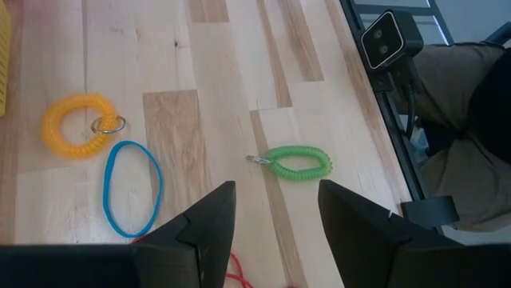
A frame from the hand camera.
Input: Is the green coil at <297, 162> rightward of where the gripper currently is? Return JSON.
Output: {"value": true}
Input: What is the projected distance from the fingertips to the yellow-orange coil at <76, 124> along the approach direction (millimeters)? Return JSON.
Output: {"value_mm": 96}
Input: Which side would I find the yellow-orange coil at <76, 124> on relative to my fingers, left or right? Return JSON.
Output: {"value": "left"}
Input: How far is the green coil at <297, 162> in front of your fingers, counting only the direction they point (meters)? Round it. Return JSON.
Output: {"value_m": 0.11}
